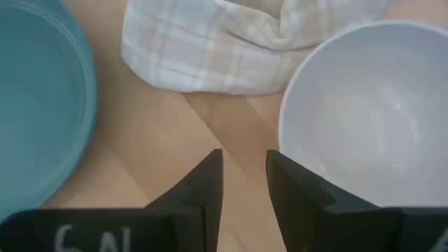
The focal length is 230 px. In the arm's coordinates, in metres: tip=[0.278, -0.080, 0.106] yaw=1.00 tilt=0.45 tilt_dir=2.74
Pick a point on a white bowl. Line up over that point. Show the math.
White bowl: at (371, 111)
Spot straight below the gripper: (243, 153)
Gap right in the picture ~ 0.127 m
Gap up in the picture ~ 0.042 m
Picture right, in the arm's axes = (cos(yaw), sin(yaw)) = (cos(1.00), sin(1.00)) = (0.540, 0.841)
Picture up, in the arm's axes = (-sin(yaw), cos(yaw)) = (-0.841, 0.540)
Move = gap right * picture right + gap up * picture up = 0.127 * (0.540, 0.841) + 0.042 * (-0.841, 0.540) = (0.033, 0.129) m
Goal = tip + move = (0.278, -0.080) + (0.033, 0.129) = (0.311, 0.049) m
Distance to move = sqrt(0.033**2 + 0.129**2) = 0.133 m
Lined up to begin with (within 0.02 m)? 0.133 >= 0.02, so no
